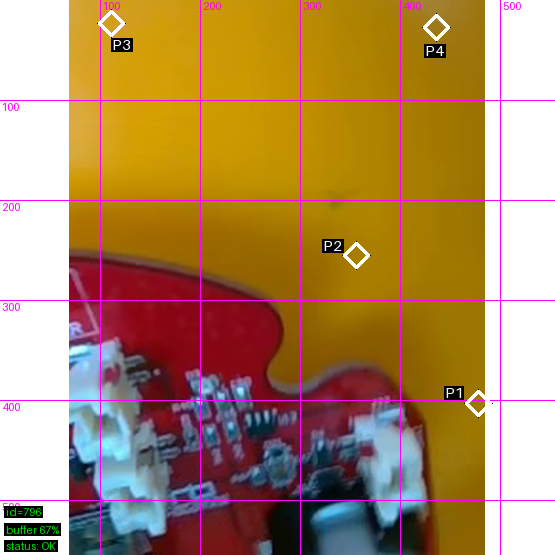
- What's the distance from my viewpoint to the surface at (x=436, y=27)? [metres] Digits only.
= 0.077
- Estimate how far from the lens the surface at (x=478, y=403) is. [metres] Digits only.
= 0.094
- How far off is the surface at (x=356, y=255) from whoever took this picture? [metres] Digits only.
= 0.085
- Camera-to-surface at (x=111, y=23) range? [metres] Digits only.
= 0.074
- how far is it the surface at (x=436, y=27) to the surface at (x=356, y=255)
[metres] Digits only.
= 0.025
